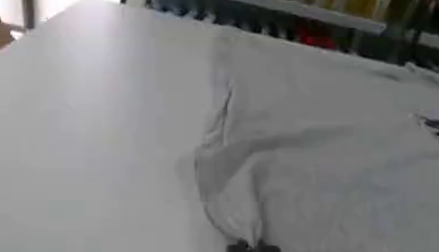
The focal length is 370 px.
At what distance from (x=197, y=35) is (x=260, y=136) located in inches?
10.98

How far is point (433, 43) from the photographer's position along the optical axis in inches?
53.80

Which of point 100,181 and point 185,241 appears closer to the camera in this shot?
point 185,241

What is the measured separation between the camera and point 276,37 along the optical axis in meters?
1.459

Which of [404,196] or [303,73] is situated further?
[303,73]

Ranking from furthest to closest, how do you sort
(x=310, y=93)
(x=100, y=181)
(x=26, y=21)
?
1. (x=26, y=21)
2. (x=310, y=93)
3. (x=100, y=181)

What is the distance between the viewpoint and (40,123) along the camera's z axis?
0.296 metres

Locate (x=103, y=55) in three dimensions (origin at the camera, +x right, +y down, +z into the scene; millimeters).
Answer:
(-132, -79, 436)

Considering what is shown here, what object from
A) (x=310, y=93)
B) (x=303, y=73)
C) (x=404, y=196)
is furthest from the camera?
(x=303, y=73)

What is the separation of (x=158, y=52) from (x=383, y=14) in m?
1.132

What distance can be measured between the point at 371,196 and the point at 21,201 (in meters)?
0.255

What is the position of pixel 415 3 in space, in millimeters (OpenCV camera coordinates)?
(643, -398, 1236)

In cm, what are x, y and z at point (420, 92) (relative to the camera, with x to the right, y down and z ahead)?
(30.3, -5.1, 56.0)

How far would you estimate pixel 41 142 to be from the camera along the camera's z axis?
275 mm

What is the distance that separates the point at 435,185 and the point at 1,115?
374 mm

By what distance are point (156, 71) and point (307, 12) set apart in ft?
3.398

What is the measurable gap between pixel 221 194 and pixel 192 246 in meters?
0.052

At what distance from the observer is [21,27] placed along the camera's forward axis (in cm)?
204.4

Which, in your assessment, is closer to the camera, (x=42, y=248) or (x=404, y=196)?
(x=42, y=248)

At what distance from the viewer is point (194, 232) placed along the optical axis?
0.748ft

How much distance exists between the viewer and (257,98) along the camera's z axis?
1.365 feet

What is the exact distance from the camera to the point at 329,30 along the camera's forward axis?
1552 mm

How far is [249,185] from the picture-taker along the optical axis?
272mm
